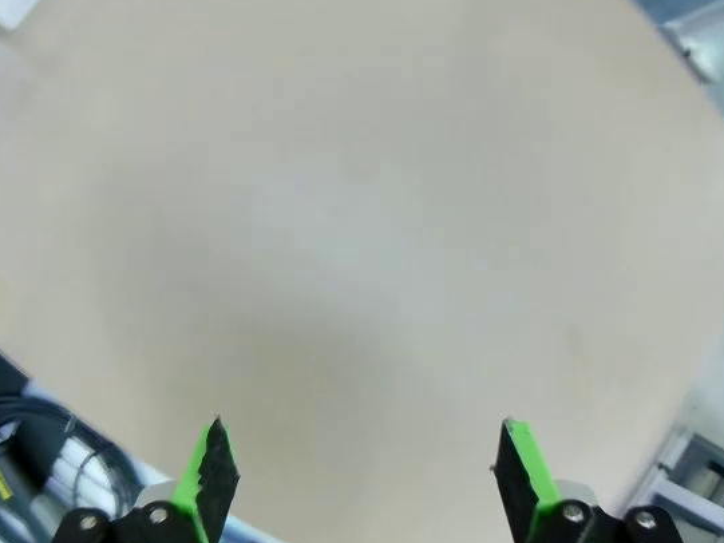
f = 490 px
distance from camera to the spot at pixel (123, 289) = 31.0 cm
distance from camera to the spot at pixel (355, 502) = 35.7 cm
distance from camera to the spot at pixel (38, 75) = 28.5 cm
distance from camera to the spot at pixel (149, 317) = 31.5 cm
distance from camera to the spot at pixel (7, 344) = 29.0 cm
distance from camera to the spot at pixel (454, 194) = 35.8 cm
